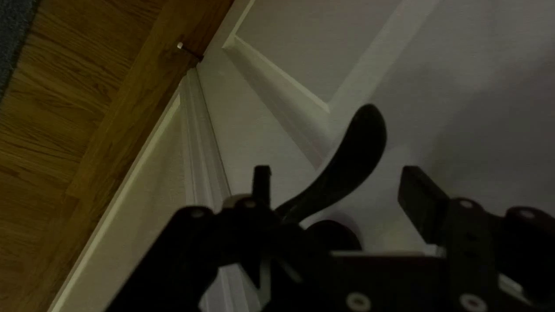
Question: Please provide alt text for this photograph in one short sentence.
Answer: A robotic gripper reaches toward the dark lever handle of a white panelled door above a brown floor.

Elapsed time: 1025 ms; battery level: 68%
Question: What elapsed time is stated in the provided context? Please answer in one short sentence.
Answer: The stated elapsed time is 1025 ms.

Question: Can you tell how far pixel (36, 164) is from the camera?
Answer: 101.7 cm

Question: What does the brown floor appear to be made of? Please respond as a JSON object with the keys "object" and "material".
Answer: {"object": "floor", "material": "wood or wood-look laminate"}

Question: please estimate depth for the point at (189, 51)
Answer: 98.9 cm

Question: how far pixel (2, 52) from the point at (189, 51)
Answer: 48.0 cm

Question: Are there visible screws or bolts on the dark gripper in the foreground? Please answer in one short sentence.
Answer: Yes, round fastener heads are visible on the dark gripper.

